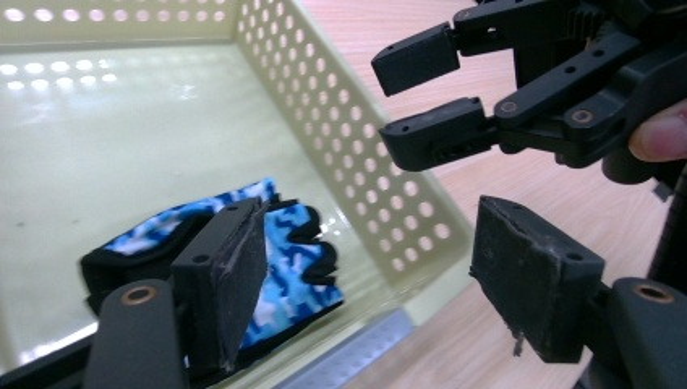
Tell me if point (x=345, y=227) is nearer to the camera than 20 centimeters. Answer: no
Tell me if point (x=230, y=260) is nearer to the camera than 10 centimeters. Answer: yes
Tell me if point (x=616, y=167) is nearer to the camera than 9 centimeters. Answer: no
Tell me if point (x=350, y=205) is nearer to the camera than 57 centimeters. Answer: yes
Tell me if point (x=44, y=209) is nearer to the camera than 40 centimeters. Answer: yes
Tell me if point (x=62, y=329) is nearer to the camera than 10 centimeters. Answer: no
